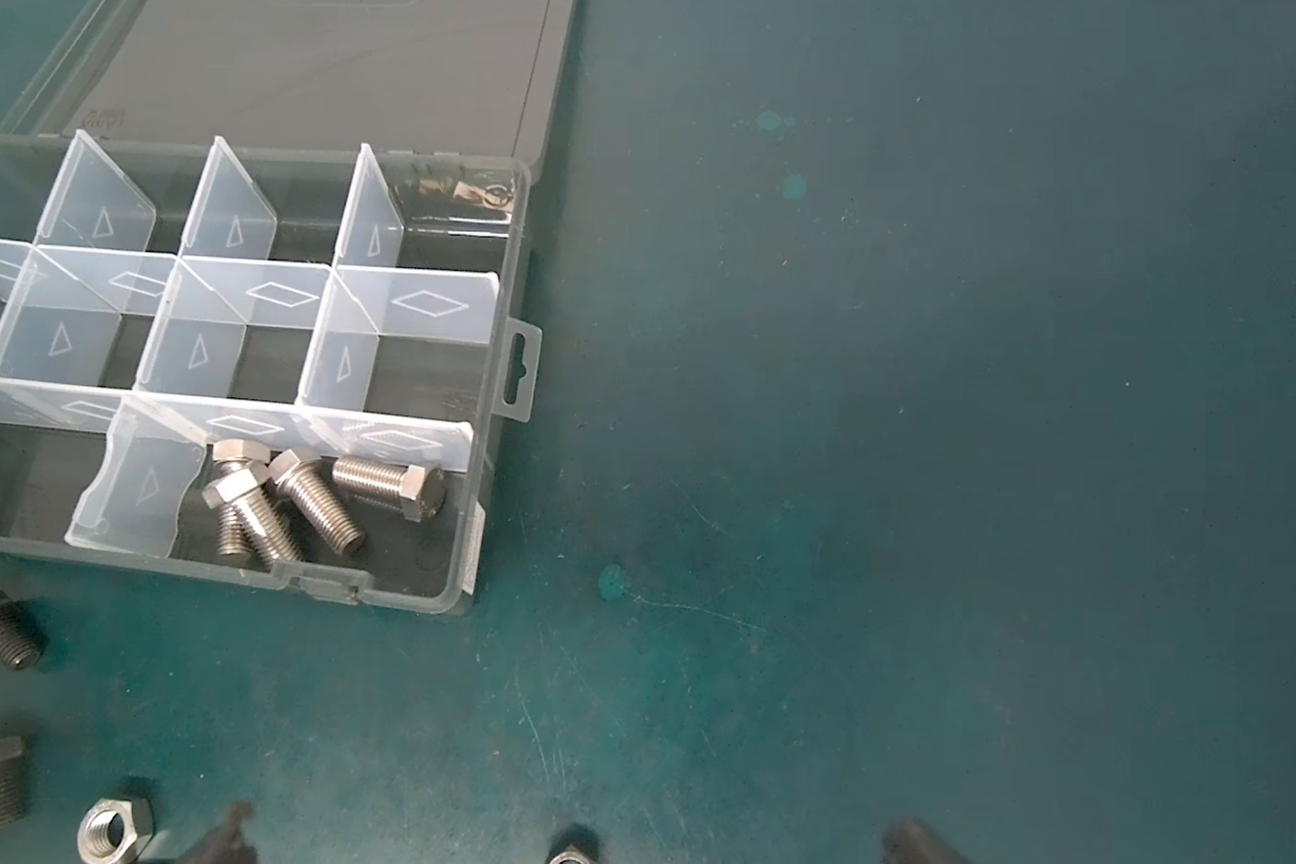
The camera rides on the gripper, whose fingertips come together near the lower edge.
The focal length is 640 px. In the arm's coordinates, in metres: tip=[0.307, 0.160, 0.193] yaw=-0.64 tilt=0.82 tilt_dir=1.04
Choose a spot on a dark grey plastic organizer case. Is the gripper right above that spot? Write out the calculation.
Dark grey plastic organizer case: pixel (210, 242)
Spot straight below the gripper: (606, 780)
Gap right in the picture ≈ -0.181 m
Gap up in the picture ≈ 0.227 m
Picture right, in the arm's axes = (cos(yaw), sin(yaw)) = (cos(-0.64), sin(-0.64)) = (0.802, -0.597)
Picture up, in the arm's axes = (-sin(yaw), cos(yaw)) = (0.597, 0.802)
Move = gap right × picture right + gap up × picture up = -0.181 × (0.802, -0.597) + 0.227 × (0.597, 0.802) = (-0.010, 0.290) m
Target = tip + move = (0.307, 0.160) + (-0.010, 0.290) = (0.297, 0.450) m
Length of the move = √((-0.010)² + 0.290²) = 0.290 m
Lined up (within 0.02 m)? 0.290 ≥ 0.02, so no
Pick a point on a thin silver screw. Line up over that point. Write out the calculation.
Thin silver screw: pixel (299, 484)
Spot straight below the gripper: (606, 780)
Gap right in the picture ≈ -0.136 m
Gap up in the picture ≈ 0.118 m
Picture right, in the arm's axes = (cos(yaw), sin(yaw)) = (cos(-0.64), sin(-0.64)) = (0.802, -0.597)
Picture up, in the arm's axes = (-sin(yaw), cos(yaw)) = (0.597, 0.802)
Move = gap right × picture right + gap up × picture up = -0.136 × (0.802, -0.597) + 0.118 × (0.597, 0.802) = (-0.039, 0.176) m
Target = tip + move = (0.307, 0.160) + (-0.039, 0.176) = (0.268, 0.336) m
Length of the move = √((-0.039)² + 0.176²) = 0.180 m
Lined up before moving (within 0.02 m)? 0.180 ≥ 0.02, so no
